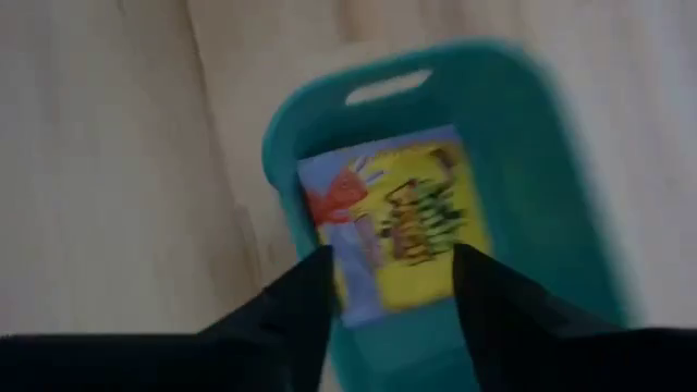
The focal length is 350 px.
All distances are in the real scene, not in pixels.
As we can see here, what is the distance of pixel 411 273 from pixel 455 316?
1.57 inches

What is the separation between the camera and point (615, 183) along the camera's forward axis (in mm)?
183

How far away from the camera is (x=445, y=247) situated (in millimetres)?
149

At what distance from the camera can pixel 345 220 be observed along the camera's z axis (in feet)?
0.48

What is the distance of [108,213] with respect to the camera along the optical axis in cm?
16.3

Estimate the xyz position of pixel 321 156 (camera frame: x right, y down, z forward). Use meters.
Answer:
(-0.012, -0.017, 0.141)

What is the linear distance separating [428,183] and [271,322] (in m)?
0.10

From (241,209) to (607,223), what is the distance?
18.4 cm

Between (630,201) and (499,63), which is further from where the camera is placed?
(630,201)

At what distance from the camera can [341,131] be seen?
0.473 feet

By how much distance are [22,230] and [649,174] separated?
0.31 m

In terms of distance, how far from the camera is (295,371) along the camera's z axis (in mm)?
65

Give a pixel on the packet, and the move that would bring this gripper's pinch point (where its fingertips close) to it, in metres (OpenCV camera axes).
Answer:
[398,222], offset (0.009, -0.008, 0.038)

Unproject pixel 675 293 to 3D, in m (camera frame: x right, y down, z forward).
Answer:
(0.166, 0.049, 0.181)

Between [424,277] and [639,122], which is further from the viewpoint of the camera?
[639,122]

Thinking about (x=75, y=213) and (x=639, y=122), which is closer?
(x=75, y=213)

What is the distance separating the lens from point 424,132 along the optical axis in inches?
5.73

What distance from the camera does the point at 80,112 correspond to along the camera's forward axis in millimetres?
166
